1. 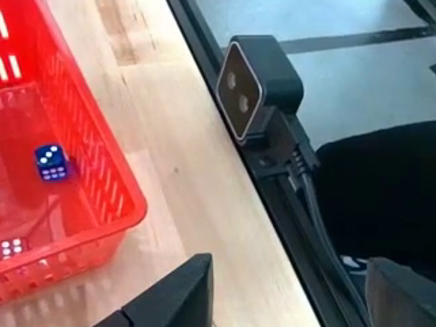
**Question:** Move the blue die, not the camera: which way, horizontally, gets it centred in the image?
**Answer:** right

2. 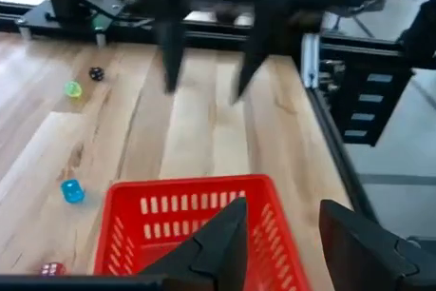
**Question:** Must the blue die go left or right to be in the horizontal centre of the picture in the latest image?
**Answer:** right

